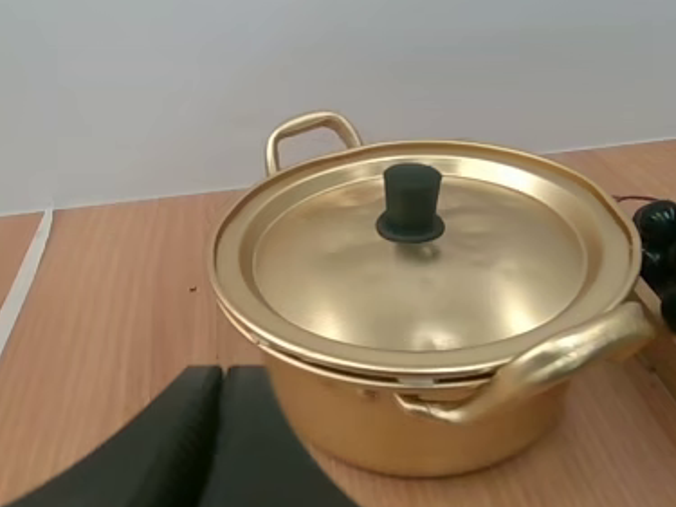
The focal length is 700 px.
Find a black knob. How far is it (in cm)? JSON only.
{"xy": [413, 201], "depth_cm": 27.1}
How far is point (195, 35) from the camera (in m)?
0.442
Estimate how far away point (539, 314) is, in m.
0.242
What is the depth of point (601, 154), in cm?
49.4
